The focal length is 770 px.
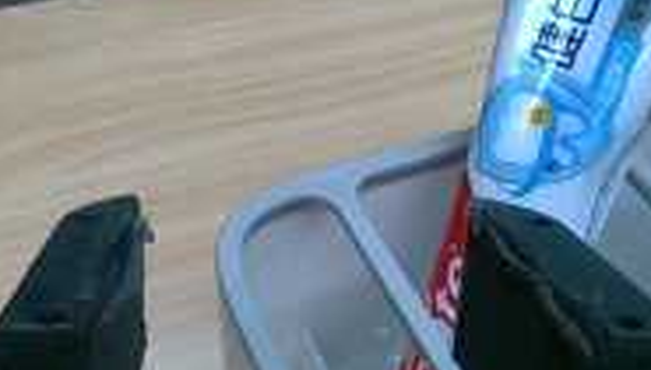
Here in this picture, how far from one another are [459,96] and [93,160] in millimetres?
181

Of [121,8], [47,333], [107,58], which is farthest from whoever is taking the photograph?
[121,8]

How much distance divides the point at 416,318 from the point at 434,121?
219 mm

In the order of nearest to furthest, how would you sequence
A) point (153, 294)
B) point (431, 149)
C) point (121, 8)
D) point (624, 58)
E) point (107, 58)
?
1. point (624, 58)
2. point (431, 149)
3. point (153, 294)
4. point (107, 58)
5. point (121, 8)

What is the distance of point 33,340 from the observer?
68mm

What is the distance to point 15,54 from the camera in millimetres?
380

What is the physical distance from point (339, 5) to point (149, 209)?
0.17 meters

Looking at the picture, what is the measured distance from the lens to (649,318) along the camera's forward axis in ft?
0.25

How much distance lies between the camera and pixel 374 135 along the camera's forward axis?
367 mm

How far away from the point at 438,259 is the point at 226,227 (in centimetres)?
6.0

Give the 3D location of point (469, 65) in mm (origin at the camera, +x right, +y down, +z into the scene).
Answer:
(72, -61, 408)

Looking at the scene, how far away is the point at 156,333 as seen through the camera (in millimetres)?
285

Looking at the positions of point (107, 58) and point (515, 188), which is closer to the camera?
point (515, 188)

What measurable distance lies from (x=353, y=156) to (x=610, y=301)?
0.28m

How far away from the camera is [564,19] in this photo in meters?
0.18

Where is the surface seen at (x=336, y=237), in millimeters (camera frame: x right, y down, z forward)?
(2, 14, 199)

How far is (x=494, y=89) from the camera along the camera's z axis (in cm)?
18.9

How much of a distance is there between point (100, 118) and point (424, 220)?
19.9 centimetres

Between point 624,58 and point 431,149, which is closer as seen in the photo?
point 624,58

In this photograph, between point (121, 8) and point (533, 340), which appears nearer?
point (533, 340)

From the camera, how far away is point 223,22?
412 mm

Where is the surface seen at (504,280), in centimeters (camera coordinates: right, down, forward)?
(2.1, 1.1, 9.2)

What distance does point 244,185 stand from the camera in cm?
33.8
